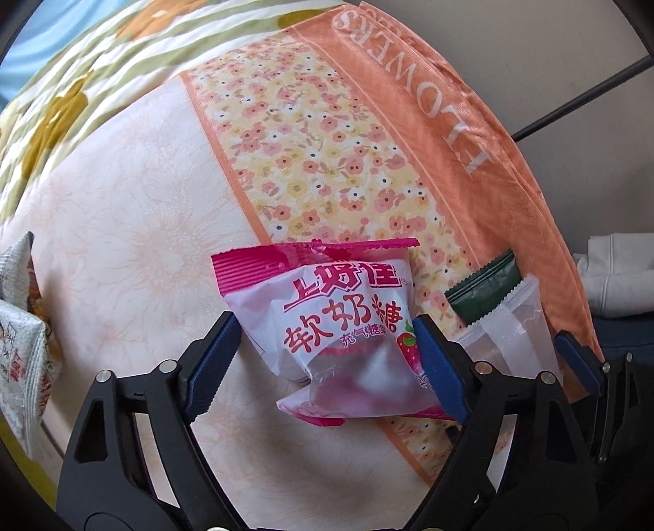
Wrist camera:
Query: Distance between the spot at (142, 293) and the pink candy bag at (339, 326) please
Roughly is fine.
Result: 11 centimeters
Query: Is the pink candy bag at (339, 326) less than 18 centimeters from the camera? (Y/N)
Result: Y
Query: i need the depth for the spot at (404, 391)
Roughly is fine.
Result: 9 centimeters
